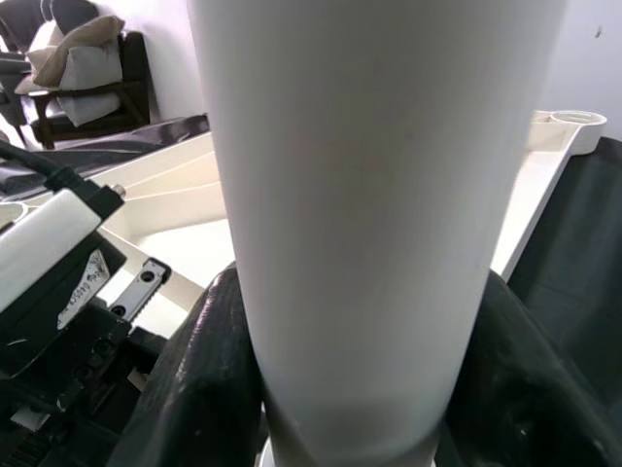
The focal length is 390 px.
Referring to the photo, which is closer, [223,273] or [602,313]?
[223,273]

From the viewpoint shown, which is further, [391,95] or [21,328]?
[21,328]

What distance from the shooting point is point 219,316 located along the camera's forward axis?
6.2 cm

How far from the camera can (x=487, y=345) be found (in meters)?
0.058

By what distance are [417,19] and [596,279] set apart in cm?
32.3

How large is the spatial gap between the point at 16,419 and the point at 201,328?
11.3cm

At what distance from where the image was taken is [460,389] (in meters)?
0.062

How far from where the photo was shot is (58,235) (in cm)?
11.0

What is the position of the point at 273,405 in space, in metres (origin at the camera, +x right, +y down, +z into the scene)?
(-0.006, 0.029, 0.063)

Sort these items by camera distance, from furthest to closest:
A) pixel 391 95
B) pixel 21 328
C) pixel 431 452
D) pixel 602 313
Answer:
pixel 602 313, pixel 21 328, pixel 431 452, pixel 391 95

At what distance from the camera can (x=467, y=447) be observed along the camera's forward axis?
0.060 m

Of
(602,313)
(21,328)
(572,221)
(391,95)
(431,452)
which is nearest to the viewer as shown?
(391,95)

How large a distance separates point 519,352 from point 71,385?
137 millimetres

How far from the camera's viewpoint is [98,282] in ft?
0.386

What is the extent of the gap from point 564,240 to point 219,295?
13.77 inches

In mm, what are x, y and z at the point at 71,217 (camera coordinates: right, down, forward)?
(-70, -3, 114)

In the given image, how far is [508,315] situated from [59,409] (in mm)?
139

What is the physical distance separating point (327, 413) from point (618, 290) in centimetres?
31.2

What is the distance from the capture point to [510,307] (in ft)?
0.203

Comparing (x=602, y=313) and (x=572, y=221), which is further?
(x=572, y=221)

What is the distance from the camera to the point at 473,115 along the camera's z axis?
0.048m

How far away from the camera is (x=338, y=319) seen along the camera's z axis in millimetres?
52

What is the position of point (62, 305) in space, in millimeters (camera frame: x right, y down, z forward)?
(-69, 22, 109)
